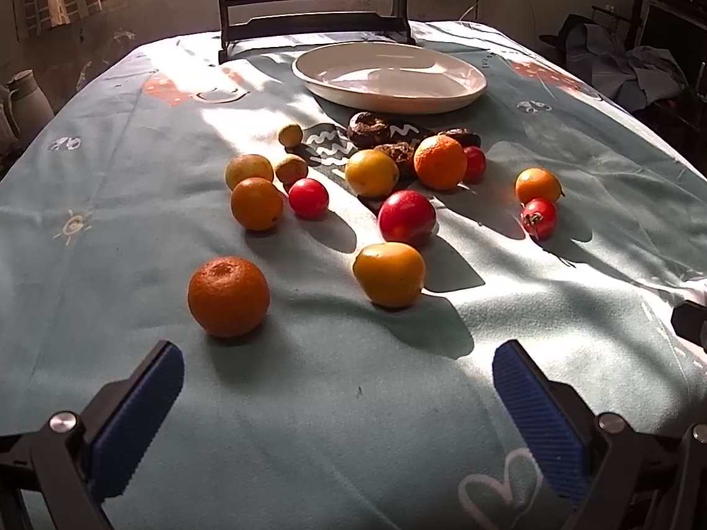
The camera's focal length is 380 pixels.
[request] A person facing the same way as the camera: which side of the red apple at (407,217) is the big orange at (229,289) on for them, left or right?
[reply] Left.
[request] If you moved straight from the lens to each object at the same pace, which trip, to the small red fruit at (307,197) or the big orange at (229,289), would be quicker?
[reply] The big orange.
[request] In a frame centered on the big orange at (229,289) with image x pointing right, is the x coordinate of the red apple at (407,217) negative or positive?
[reply] Positive.
[request] Comparing closeness to the camera, which of these claims is a mistake: the big orange at (229,289) is nearer or the small red fruit at (307,197) is nearer?
[reply] The small red fruit is nearer.
